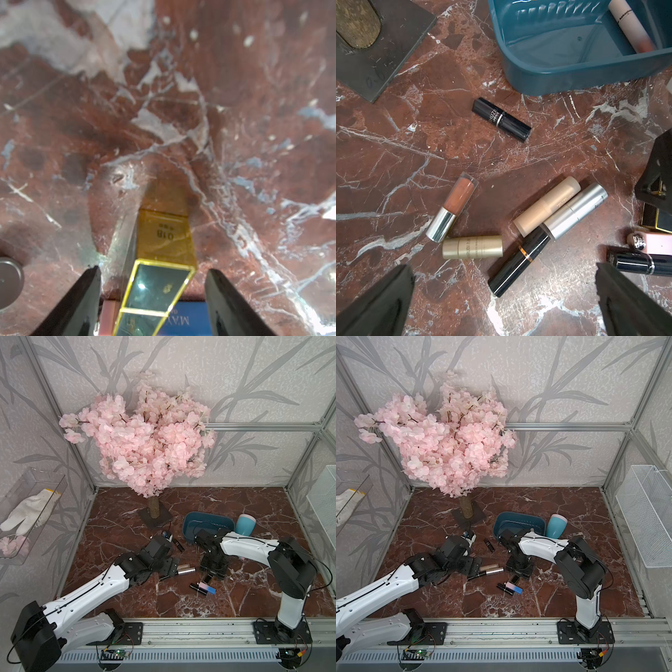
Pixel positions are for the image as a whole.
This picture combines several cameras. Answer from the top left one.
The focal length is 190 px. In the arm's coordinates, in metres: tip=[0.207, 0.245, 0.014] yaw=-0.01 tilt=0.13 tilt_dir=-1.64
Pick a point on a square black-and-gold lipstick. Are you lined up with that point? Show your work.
Square black-and-gold lipstick: at (165, 242)
Where the gripper would land: (152, 277)
Offset right in the image ≈ 0.005 m
Offset up in the image ≈ 0.032 m
Image right, in the arm's axes = (cos(yaw), sin(yaw)) = (cos(-0.01), sin(-0.01)) = (1.000, -0.010)
Image up, in the arm's axes = (-sin(yaw), cos(yaw)) = (0.010, 1.000)
Move = offset right × image right + offset up × image up = 0.005 × (1.000, -0.010) + 0.032 × (0.010, 1.000) = (0.005, 0.032) m
New position = tip + move = (0.207, 0.245) + (0.005, 0.032) = (0.212, 0.277) m
Distance to move = √(0.005² + 0.032²) = 0.032 m
Lined up (within 0.02 m)? 0.032 ≥ 0.02, so no
